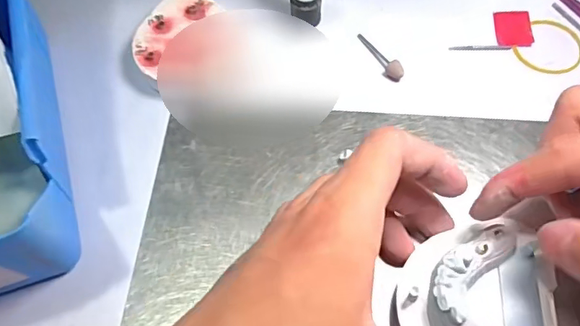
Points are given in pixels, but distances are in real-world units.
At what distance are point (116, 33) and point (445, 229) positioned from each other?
0.22 metres

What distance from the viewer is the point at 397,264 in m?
0.21

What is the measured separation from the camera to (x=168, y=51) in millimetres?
275

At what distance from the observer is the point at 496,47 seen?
28.4 centimetres

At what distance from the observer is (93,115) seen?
0.889ft

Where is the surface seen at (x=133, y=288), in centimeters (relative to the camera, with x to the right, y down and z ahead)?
(-7.1, 5.8, 22.6)

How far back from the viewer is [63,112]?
0.890 ft

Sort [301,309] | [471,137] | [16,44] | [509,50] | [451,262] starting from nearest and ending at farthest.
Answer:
1. [301,309]
2. [451,262]
3. [16,44]
4. [471,137]
5. [509,50]

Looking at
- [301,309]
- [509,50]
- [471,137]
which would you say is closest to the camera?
[301,309]

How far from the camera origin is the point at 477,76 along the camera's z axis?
0.909 feet

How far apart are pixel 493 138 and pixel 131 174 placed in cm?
19.2

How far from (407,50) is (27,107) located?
0.655 feet

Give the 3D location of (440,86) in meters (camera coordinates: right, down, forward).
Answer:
(0.087, -0.044, 0.274)

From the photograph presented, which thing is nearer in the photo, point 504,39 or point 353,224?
point 353,224

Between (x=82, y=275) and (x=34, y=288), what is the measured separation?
0.02 metres

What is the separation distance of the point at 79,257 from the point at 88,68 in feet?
0.38

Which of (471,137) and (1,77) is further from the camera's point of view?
(471,137)

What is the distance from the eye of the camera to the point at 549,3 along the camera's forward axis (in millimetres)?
299

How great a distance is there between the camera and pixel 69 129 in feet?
0.87

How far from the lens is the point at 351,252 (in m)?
0.14

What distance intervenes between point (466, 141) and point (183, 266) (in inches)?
6.22

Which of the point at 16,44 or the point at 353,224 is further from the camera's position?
the point at 16,44

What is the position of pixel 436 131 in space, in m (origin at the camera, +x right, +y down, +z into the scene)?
(0.080, -0.017, 0.257)
